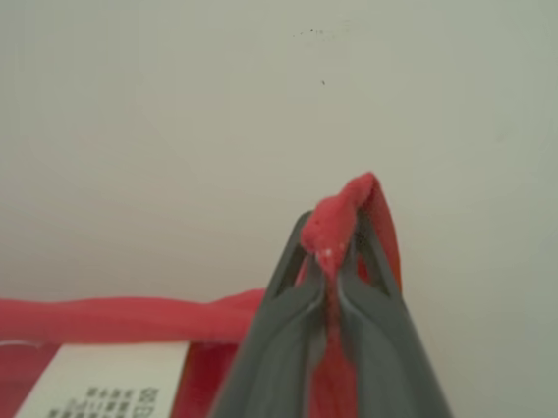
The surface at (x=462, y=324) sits 0.28 m from the camera.
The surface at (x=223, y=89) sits 0.25 m from the camera.
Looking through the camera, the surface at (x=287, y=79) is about 0.24 m away.
